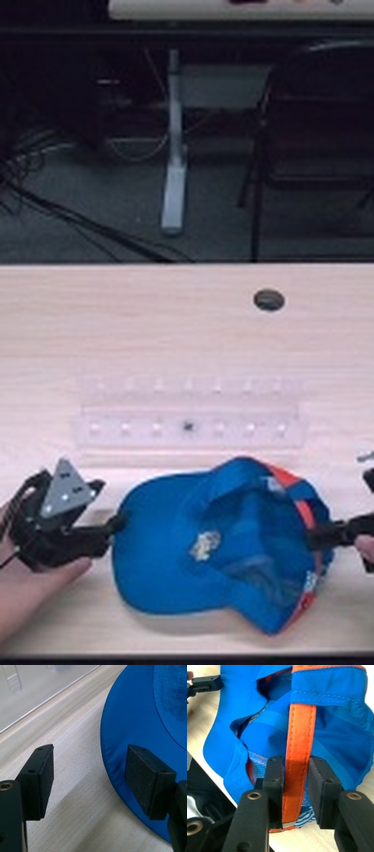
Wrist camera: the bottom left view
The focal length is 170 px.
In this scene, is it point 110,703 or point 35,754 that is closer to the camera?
point 35,754

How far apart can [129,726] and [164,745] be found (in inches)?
1.33

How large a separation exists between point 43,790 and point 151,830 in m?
0.08

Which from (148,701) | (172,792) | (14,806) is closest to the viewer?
(14,806)

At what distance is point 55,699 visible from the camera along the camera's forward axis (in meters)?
0.17

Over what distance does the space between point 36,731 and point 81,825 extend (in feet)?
0.30

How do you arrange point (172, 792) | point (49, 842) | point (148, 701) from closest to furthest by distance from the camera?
point (172, 792), point (49, 842), point (148, 701)

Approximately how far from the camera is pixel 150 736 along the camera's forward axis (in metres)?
0.14

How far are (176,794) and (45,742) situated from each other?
11.0 centimetres

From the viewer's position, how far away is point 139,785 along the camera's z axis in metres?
0.09

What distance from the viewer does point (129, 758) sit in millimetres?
102

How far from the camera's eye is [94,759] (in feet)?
0.46

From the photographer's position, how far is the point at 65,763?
0.14 meters

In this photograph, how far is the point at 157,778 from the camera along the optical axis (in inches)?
2.96

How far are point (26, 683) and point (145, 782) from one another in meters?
0.12

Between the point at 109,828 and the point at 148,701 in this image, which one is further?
the point at 148,701

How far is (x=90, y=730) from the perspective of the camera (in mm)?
154

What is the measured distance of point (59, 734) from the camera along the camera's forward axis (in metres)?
0.15

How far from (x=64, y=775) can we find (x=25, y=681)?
0.09 meters

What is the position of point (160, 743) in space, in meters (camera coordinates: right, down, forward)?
(0.052, -0.012, 0.137)

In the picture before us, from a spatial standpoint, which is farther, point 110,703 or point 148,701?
point 148,701

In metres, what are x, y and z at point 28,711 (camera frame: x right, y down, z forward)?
(-0.064, -0.046, 0.160)

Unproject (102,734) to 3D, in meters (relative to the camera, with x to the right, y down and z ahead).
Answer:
(0.006, -0.016, 0.112)
